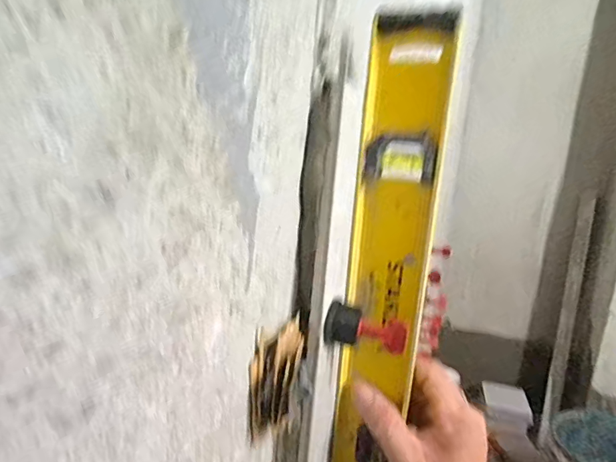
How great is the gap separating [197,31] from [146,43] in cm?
2.7

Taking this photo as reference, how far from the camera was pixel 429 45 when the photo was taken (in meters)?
0.263

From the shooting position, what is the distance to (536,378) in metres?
1.602

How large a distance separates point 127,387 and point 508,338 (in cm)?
179.8

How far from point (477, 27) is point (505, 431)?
1.460m

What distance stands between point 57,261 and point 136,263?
29 mm

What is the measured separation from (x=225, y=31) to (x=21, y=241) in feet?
0.360

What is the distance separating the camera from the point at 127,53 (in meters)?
0.124

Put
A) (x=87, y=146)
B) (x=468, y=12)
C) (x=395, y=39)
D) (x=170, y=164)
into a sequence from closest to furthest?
(x=87, y=146) → (x=170, y=164) → (x=395, y=39) → (x=468, y=12)

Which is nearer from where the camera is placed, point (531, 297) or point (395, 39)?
point (395, 39)

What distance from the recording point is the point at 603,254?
132.7cm

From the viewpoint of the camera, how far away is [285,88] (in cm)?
21.9

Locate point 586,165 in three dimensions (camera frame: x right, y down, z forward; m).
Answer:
(0.915, -0.214, 1.423)

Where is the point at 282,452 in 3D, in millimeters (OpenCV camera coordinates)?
(-17, 151, 285)

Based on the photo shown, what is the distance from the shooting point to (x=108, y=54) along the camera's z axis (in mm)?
118

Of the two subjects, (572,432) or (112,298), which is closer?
(112,298)

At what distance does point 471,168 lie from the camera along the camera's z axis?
1860 millimetres

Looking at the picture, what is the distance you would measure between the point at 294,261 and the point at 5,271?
0.173 metres

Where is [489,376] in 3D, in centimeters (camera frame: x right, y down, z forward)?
(74.2, 59.9, 174.7)

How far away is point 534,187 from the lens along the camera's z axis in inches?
64.29

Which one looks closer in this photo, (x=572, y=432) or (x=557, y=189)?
(x=572, y=432)

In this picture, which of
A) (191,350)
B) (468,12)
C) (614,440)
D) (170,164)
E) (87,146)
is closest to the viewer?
(87,146)

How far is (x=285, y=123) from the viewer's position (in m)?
0.225
